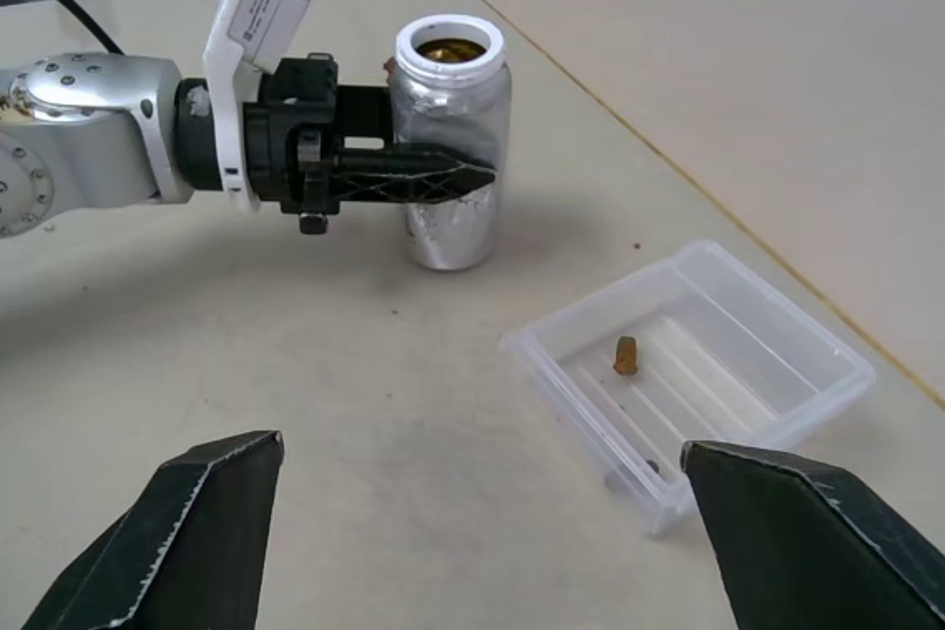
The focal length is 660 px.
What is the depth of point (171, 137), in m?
0.29
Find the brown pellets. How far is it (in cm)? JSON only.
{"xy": [450, 50], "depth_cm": 28.6}
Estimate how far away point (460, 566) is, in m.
0.25
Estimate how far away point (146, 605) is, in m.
0.06
